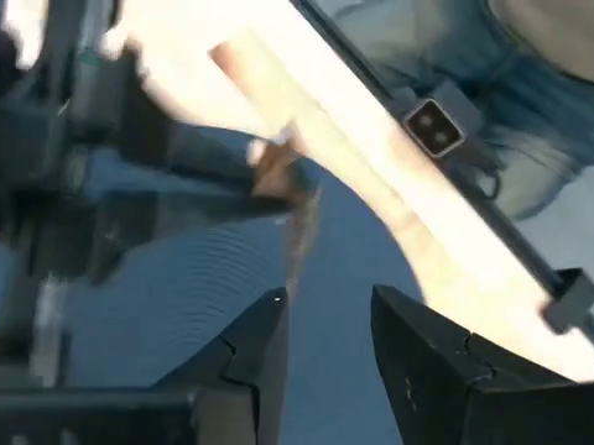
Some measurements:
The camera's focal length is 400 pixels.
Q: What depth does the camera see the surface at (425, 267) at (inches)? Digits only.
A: 12.8
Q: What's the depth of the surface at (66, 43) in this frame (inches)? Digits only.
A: 4.7
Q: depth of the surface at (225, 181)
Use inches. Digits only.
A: 5.5
